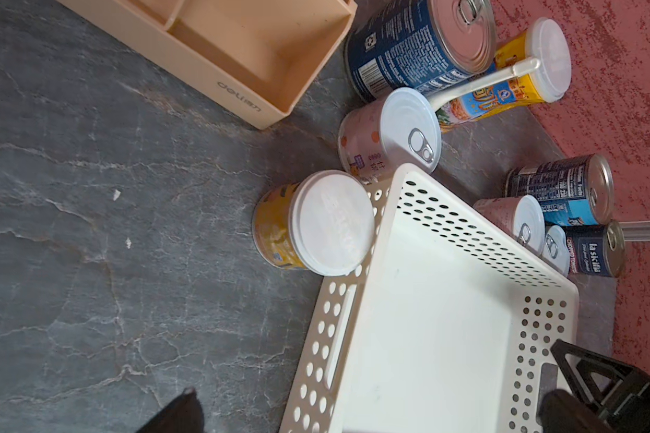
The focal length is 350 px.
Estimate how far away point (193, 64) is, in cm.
22.0
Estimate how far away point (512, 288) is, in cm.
49.1
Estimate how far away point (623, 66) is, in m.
0.494
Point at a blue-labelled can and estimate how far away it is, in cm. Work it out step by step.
Pixel: (425, 44)
Opposite edges: (391, 1), (457, 83)
Size in the image = √((457 − 391)² + (83 − 1)²) = 105 px
True size ≈ 8.3 cm
Distance = focal length × true size / size in the image = 350 × 8.3 / 105 = 27.7 cm
